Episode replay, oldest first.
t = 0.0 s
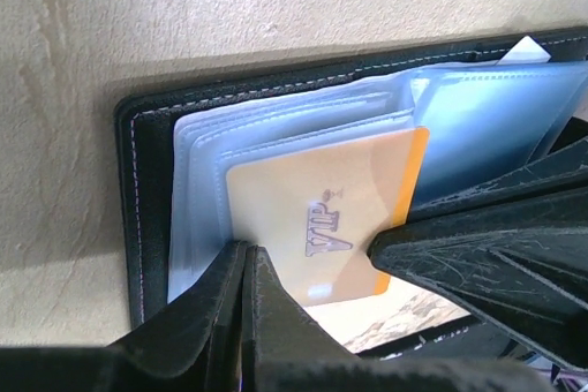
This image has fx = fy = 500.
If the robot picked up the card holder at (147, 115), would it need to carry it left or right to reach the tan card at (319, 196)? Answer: right
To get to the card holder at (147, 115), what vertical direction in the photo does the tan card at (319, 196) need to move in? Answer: up
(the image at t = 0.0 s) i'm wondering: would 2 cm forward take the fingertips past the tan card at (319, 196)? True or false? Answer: true
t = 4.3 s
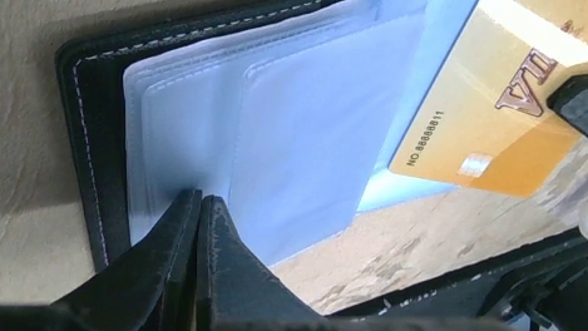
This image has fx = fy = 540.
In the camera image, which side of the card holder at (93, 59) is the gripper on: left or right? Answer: right
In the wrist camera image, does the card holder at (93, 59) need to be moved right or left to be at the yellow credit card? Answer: right
